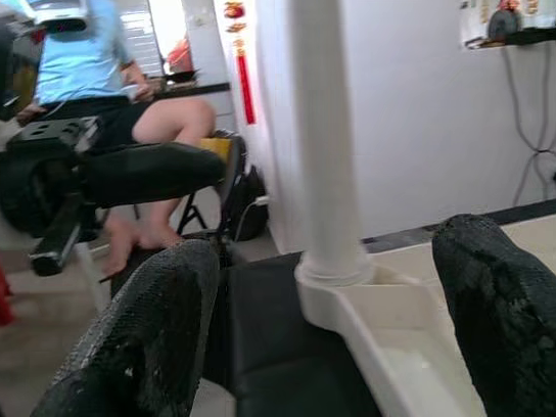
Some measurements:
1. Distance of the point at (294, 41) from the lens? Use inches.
10.9 inches.
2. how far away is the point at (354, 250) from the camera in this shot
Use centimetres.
31.1 centimetres.
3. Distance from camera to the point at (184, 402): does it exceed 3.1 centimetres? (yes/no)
Yes.
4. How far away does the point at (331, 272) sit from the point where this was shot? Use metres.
0.307 metres.
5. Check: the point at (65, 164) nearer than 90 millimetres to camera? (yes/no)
No.
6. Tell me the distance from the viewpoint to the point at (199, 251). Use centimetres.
9.0 centimetres.
